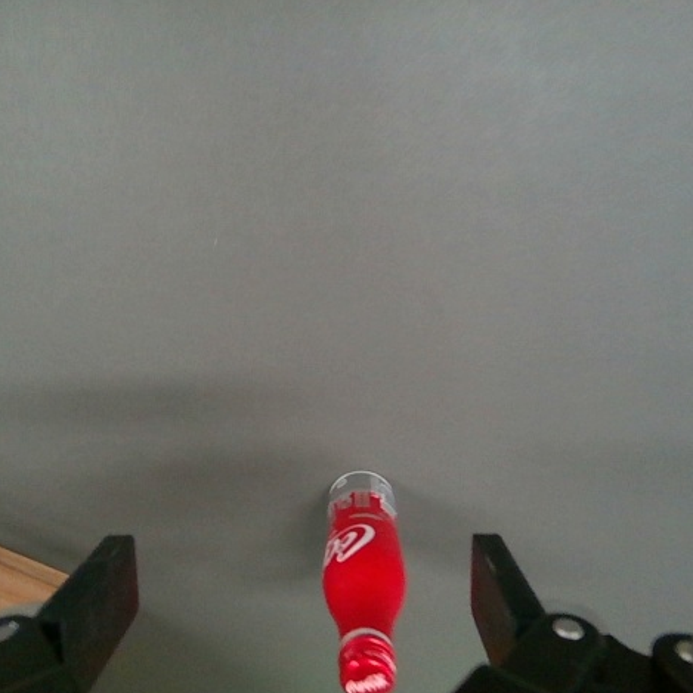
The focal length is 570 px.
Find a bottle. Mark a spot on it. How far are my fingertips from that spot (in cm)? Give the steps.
Where the fingertips would meet: pixel (297, 545), depth ≈ 15.5 cm
Bottle: pixel (362, 593), depth ≈ 32.0 cm
Forward = object depth - fingertip depth = 32.0 - 15.5 = 16.5 cm
Right of the fingertips ≈ 2.6 cm
Down from the fingertips ≈ 8.4 cm
Distance = √(forward² + right² + down²) = √(16.5² + 2.6² + 8.4²) = 18.7 cm
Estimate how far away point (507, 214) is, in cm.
40.7
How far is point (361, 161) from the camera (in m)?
0.40
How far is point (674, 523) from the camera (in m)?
0.46
